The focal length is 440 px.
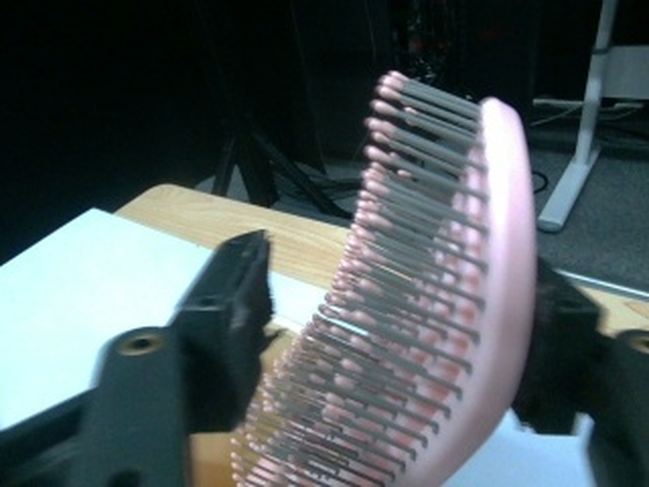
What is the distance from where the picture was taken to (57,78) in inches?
43.02

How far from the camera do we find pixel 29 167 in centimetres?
109.5

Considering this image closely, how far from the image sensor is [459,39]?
5.676ft

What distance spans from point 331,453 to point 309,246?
33.0 cm

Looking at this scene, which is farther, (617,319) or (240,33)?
(240,33)

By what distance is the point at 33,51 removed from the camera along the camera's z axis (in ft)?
3.405

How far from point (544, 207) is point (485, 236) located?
4.581 ft

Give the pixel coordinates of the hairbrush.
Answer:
[443, 283]

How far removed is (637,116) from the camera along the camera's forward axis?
1628mm

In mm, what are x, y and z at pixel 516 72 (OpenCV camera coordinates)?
(660, -590, 1509)

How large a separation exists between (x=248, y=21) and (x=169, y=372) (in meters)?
1.422

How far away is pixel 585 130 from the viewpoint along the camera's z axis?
137.5 centimetres

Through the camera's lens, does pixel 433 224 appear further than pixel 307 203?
No

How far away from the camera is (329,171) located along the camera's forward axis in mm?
1576

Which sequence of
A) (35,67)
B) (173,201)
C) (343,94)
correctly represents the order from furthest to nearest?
(343,94) → (35,67) → (173,201)

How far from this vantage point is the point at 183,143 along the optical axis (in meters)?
1.430

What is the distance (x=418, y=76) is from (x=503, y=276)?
177.3 cm

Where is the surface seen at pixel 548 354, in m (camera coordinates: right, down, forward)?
(0.037, 0.018, 0.072)
